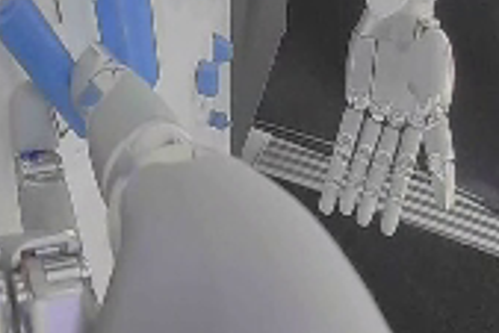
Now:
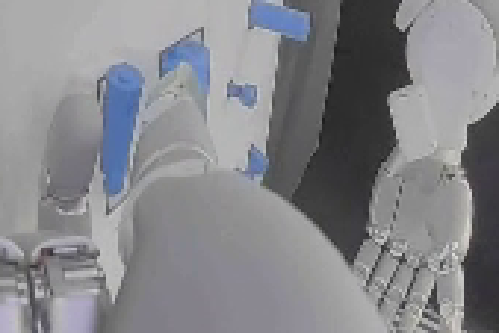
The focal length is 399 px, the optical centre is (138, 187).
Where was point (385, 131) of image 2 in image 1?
out of view
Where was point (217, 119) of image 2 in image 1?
[167, 13]
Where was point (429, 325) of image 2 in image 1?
[420, 186]
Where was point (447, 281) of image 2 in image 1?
[434, 135]
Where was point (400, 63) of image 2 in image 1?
out of view
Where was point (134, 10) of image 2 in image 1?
out of view
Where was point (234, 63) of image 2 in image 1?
out of view
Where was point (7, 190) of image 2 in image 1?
out of view
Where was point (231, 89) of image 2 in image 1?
out of view
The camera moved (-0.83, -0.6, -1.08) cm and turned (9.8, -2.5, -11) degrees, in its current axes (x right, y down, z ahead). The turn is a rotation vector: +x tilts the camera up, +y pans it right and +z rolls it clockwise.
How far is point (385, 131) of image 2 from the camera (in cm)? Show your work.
In image 1: out of view, so can't triangulate
Estimated depth ≈ 77.1 cm
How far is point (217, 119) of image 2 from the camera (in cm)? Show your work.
In image 1: (167, 13)
Lens distortion: too large to triangulate
Estimated depth ≈ 28.2 cm
